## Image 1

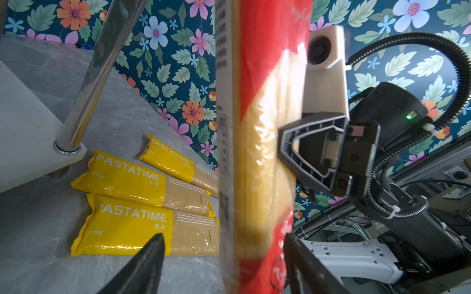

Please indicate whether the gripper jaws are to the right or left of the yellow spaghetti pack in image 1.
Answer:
Right.
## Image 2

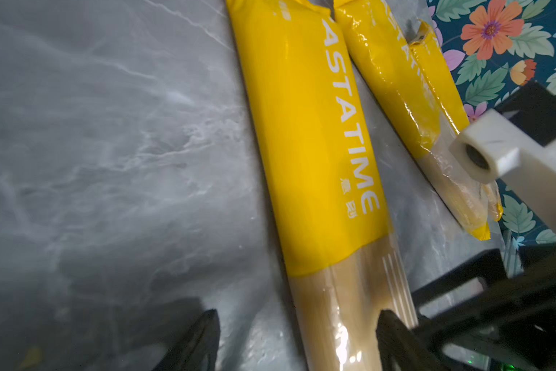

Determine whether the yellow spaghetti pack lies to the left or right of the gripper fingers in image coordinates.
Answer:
Right.
